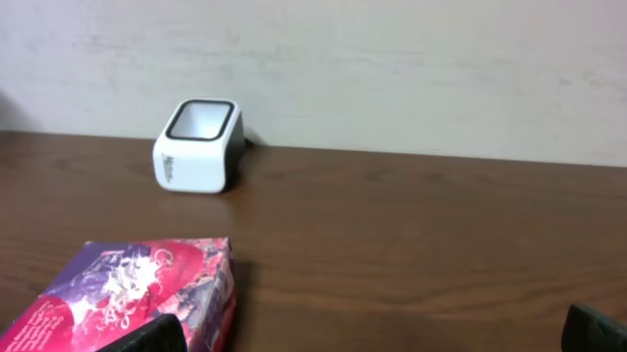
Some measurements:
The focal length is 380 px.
Q1. how much distance between gripper fingers and the white scanner at (197,146)
Tell me briefly.
A1. 16.4 inches away.

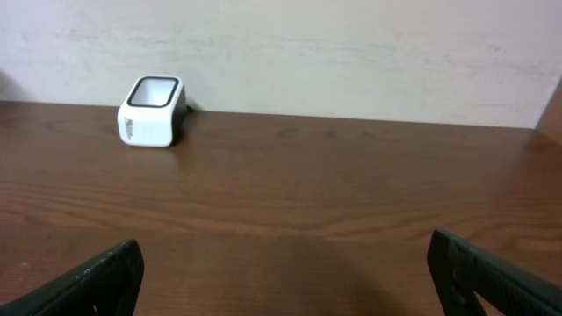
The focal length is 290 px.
Q2. how much distance between gripper fingers and the scanner
Tell me briefly.
A2. 16.4 inches away.

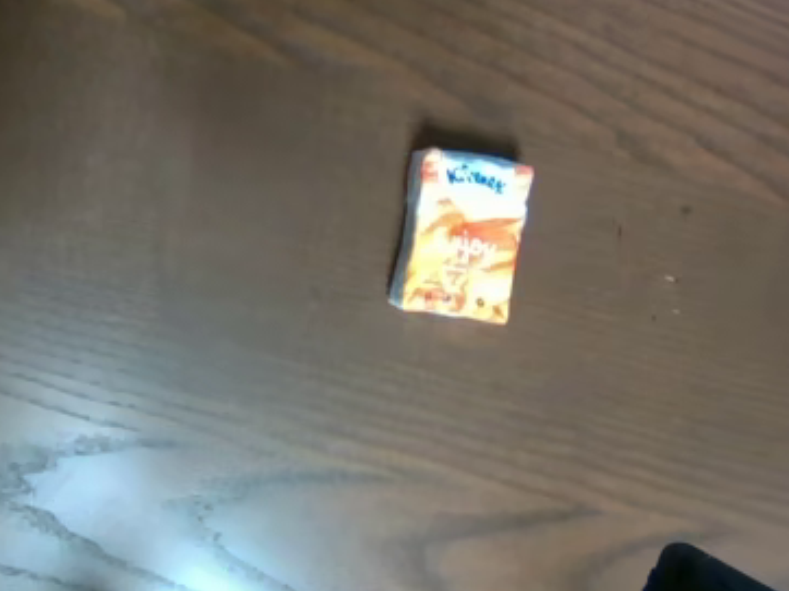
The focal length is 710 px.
Q3. how much distance between gripper fingers and the orange box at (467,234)
Tell me briefly.
A3. 9.5 inches away.

